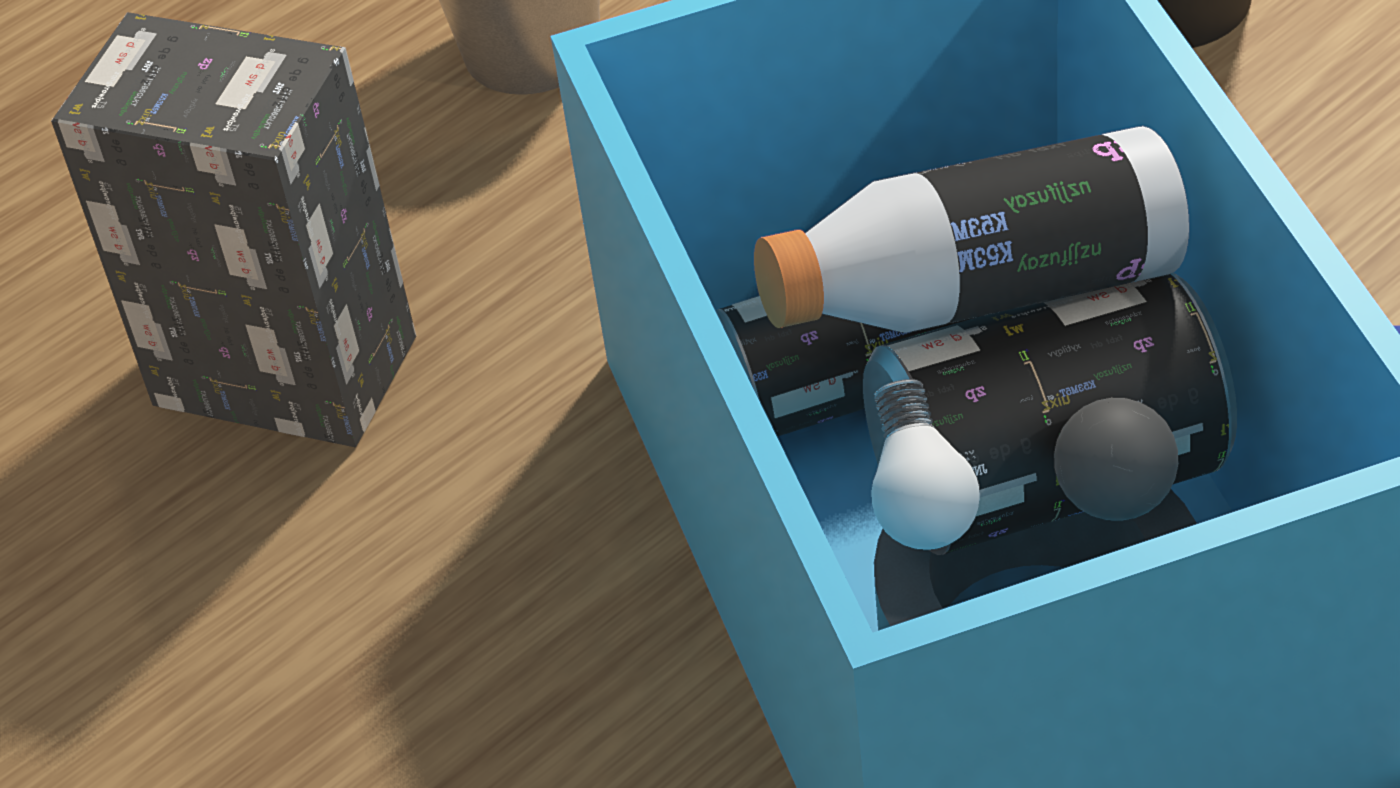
In this image, the depth of the box seen at [240, 224] is roughly 102.0 cm.
Measured in 3D, the distance from the box seen at [240, 224] to the bulb seen at [919, 473] is 28.4 cm.
The distance from the camera to the ball seen at [1116, 459] is 89.1 cm.
From where the picture was taken, pixel [1211, 161] is about 94.5 cm away.
